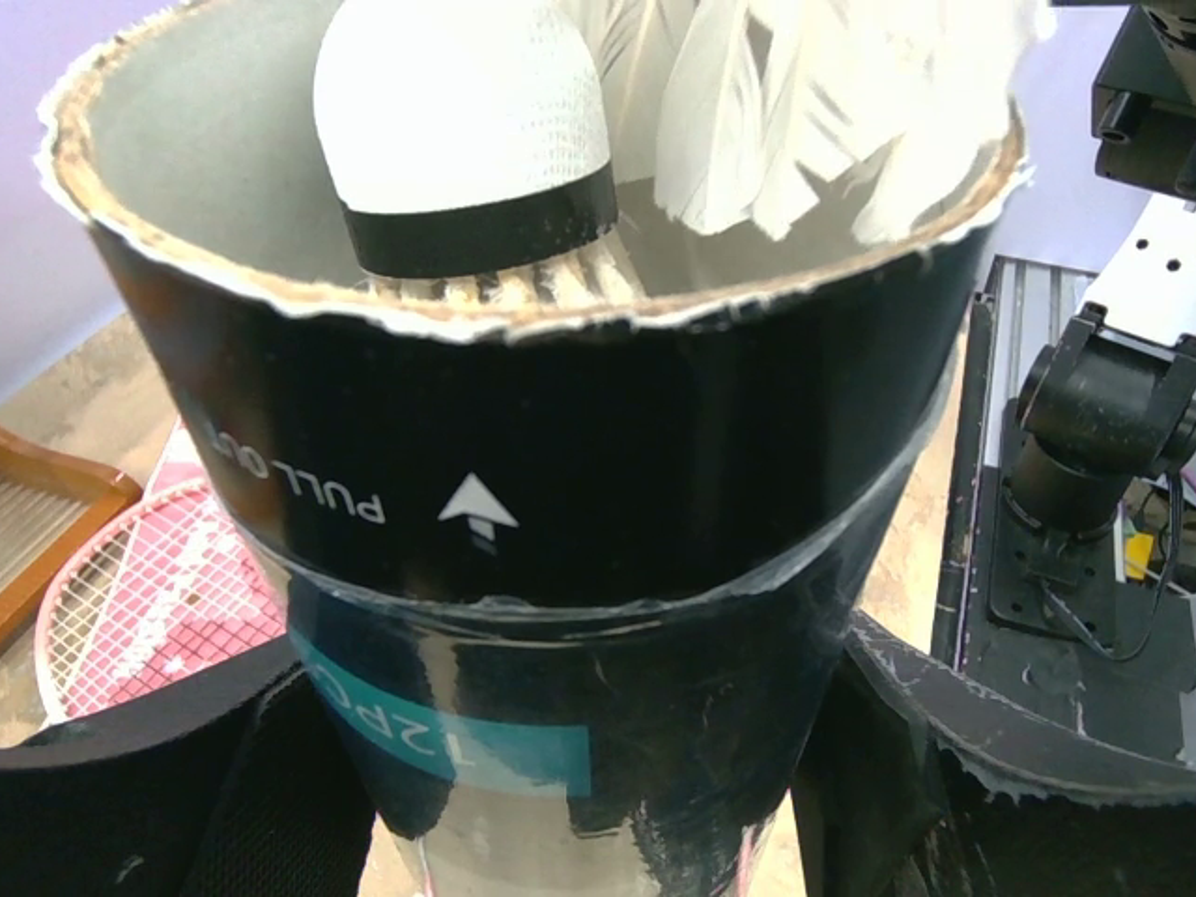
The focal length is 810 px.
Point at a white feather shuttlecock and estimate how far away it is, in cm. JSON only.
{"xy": [462, 120], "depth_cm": 7.6}
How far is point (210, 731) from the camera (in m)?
0.08
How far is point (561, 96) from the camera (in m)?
0.08
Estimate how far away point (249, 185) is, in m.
0.07
